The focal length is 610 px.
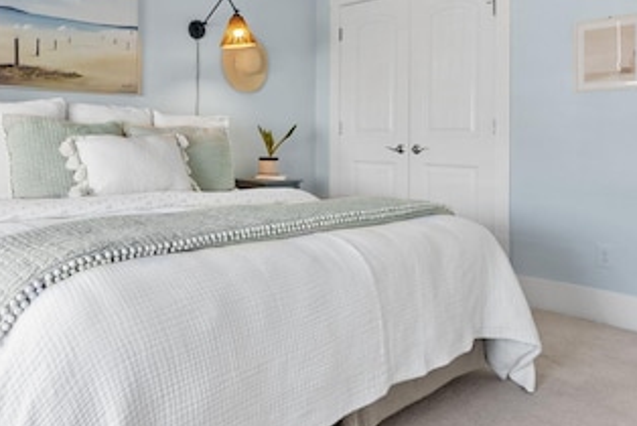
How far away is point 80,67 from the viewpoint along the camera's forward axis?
10.8ft

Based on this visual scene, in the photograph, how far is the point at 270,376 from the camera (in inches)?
61.4

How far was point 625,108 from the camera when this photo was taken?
11.3 feet

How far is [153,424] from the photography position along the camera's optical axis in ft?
4.17

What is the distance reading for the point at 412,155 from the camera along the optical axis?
4.33m

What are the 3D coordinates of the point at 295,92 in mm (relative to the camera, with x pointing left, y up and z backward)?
(199, 952, -4695)

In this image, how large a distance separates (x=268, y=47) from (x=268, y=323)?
3.26m

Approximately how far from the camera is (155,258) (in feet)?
4.92

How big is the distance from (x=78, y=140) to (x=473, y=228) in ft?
5.49

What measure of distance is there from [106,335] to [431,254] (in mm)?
1244

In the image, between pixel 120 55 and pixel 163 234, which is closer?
pixel 163 234

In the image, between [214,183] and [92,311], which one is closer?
[92,311]

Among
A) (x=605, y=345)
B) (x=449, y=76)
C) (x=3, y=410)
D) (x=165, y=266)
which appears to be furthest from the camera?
(x=449, y=76)

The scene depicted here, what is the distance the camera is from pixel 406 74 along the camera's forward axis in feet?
14.1

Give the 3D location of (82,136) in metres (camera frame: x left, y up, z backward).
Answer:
(1.05, 0.33, -2.55)

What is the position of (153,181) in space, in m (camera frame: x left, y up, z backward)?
(0.73, 0.14, -2.58)

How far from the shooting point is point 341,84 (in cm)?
469

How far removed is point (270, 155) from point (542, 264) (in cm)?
187

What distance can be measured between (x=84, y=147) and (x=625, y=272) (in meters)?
2.89

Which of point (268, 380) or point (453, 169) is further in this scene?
point (453, 169)

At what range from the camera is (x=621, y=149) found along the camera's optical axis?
350 centimetres

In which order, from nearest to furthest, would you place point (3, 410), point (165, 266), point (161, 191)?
point (3, 410)
point (165, 266)
point (161, 191)

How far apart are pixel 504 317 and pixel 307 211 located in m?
0.88
